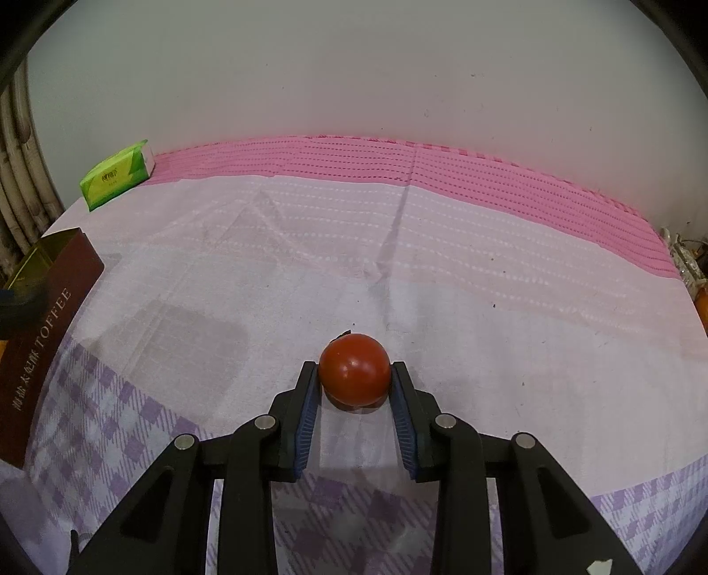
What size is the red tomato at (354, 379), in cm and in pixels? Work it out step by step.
Real span ≈ 3.0 cm
Edge pixels: (354, 333), (354, 406)
Apparent span = 406 - 333 = 73 px
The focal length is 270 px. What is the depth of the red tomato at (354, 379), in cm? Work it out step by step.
Distance from the camera = focal length · real span / apparent span = 270 · 3.0 / 73 = 11.1 cm
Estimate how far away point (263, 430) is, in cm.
7.2
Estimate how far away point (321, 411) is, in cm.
11.7
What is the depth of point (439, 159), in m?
0.30
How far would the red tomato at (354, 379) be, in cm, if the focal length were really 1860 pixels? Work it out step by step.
Distance from the camera = focal length · real span / apparent span = 1860 · 3.0 / 73 = 76.4 cm
